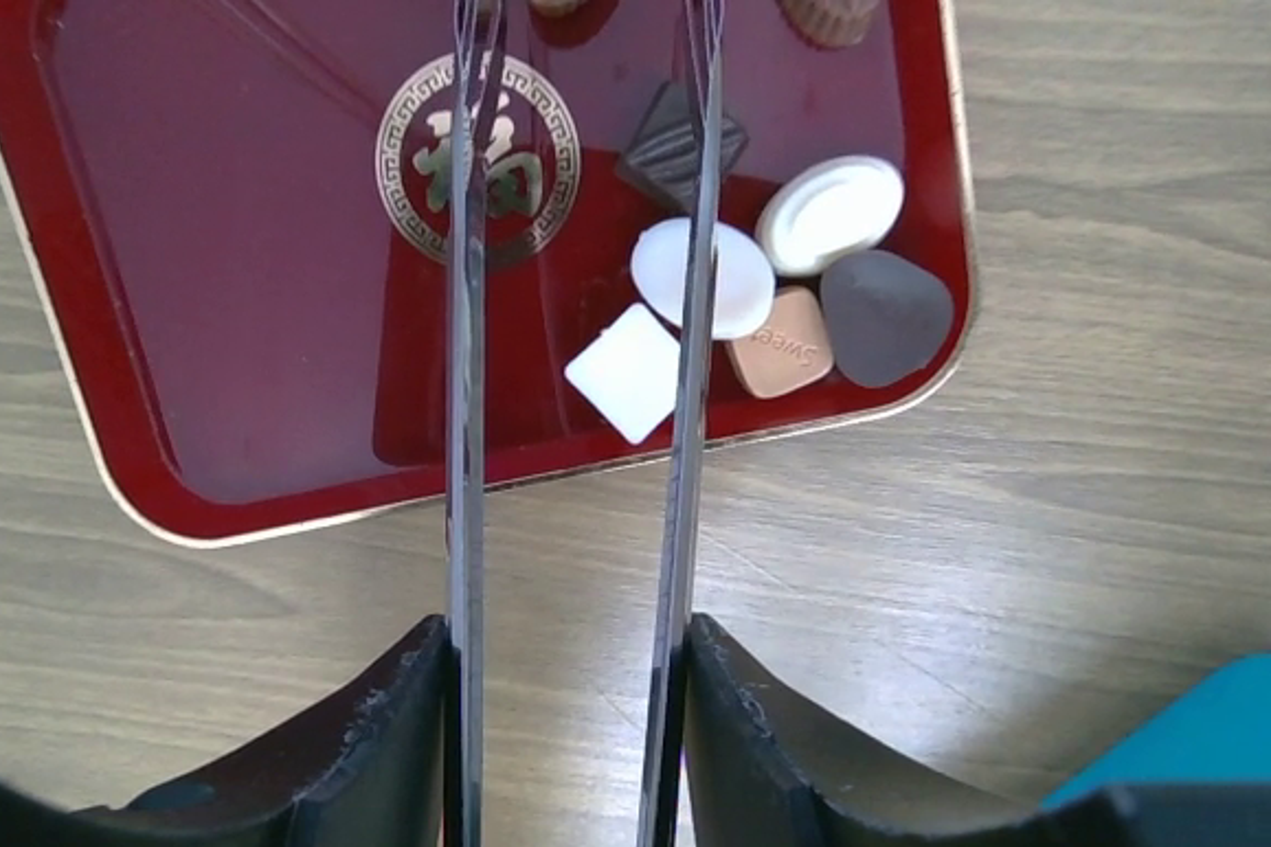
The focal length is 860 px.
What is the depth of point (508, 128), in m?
0.227
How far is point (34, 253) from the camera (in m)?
0.224
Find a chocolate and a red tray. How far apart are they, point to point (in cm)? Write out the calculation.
Chocolate: at (887, 308), depth: about 21.4 cm
Red tray: at (214, 159), depth: about 23.6 cm
Gap in the image plane: about 18.5 cm
Depth gap = 23.6 - 21.4 = 2.2 cm
Straight-line distance = sqrt(gap in the image plane^2 + depth gap^2) = sqrt(18.5^2 + 2.2^2) = 18.6 cm
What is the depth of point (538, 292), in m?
0.238
